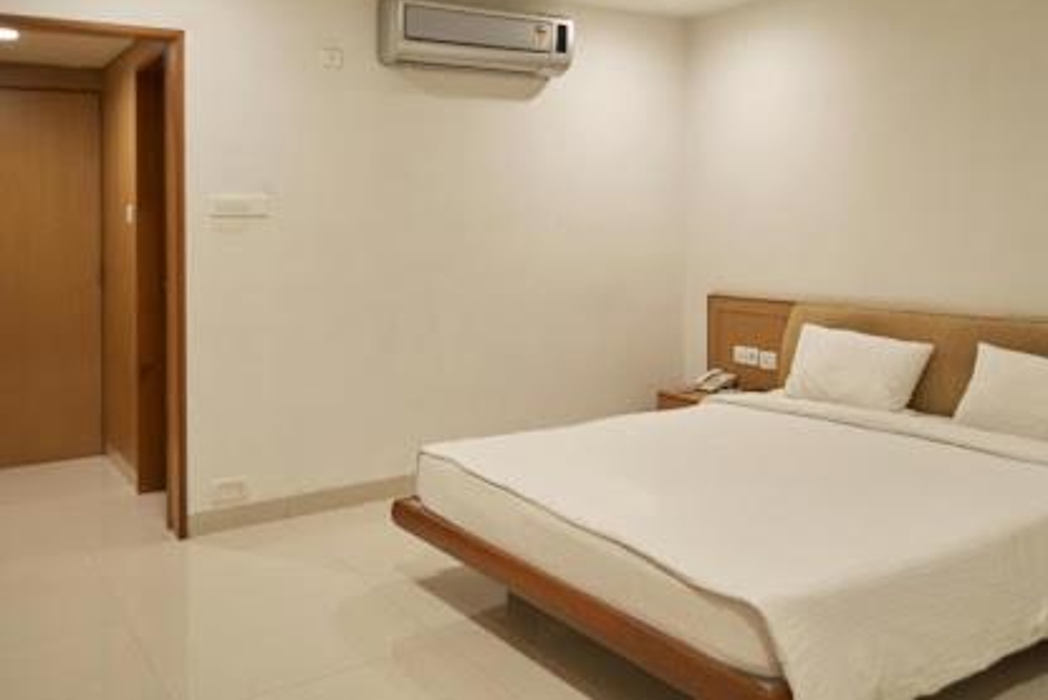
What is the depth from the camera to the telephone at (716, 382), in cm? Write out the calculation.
Opposite edges: (691, 385), (737, 378)
Actual size across the line of sight ≈ 24.2 cm
Size in the image = √((737 − 691)² + (385 − 378)²) = 47 px
Focal length ≈ 980 px
Distance from the camera = focal length × actual size / size in the image = 980 × 24.2 / 47 = 504.6 cm
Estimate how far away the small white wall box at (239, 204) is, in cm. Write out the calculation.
Opposite edges: (208, 207), (271, 205)
Actual size across the line of sight ≈ 27.0 cm
Size in the image = √((271 − 208)² + (207 − 205)²) = 63 px
Distance from the camera = focal length × actual size / size in the image = 980 × 27.0 / 63 = 420.0 cm
